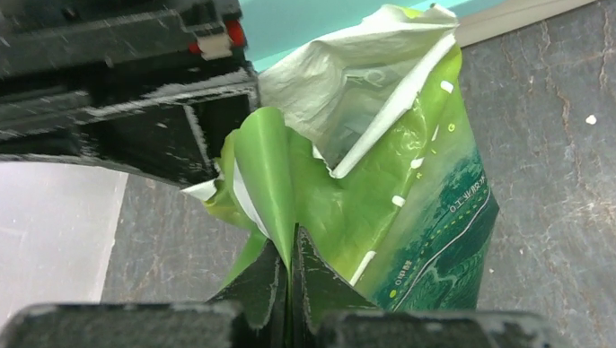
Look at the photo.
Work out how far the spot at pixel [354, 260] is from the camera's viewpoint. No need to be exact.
It's about 17 centimetres away.
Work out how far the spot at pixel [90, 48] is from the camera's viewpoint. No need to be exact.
It's about 11 centimetres away.
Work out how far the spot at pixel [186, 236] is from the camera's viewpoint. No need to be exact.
It's about 47 centimetres away.
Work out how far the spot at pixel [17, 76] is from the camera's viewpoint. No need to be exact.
It's about 12 centimetres away.
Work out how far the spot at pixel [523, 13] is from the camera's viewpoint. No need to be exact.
It's about 31 centimetres away.
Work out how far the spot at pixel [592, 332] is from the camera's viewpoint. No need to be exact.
It's about 26 centimetres away.
